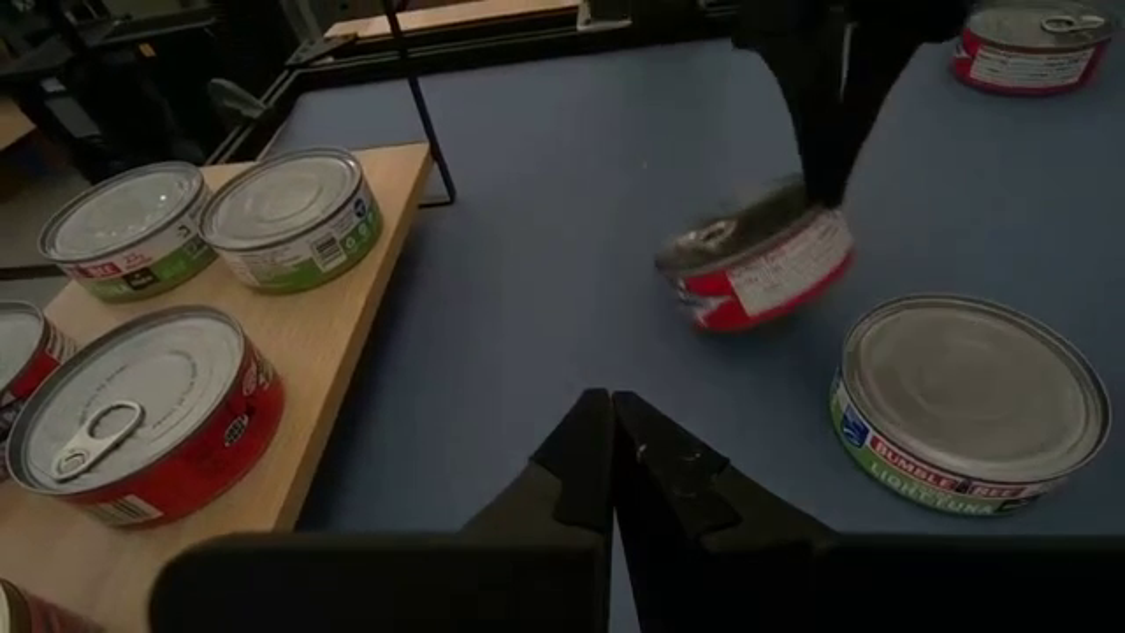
Before I go further, how long is the red-sided can at (x=760, y=261)?
a: 7.4 cm
b: 3.6 cm
c: 0.8 cm
d: 1.7 cm
a
How wide does the green-sided tin at (x=290, y=218) measure?
a: 7.6 cm
b: 2.0 cm
c: 3.9 cm
d: 14.6 cm
a
The green-sided tin at (x=290, y=218) — depth?
a: 12.6 cm
b: 27.8 cm
b
The red-sided can at (x=760, y=261) — depth?
a: 47.6 cm
b: 22.9 cm
b
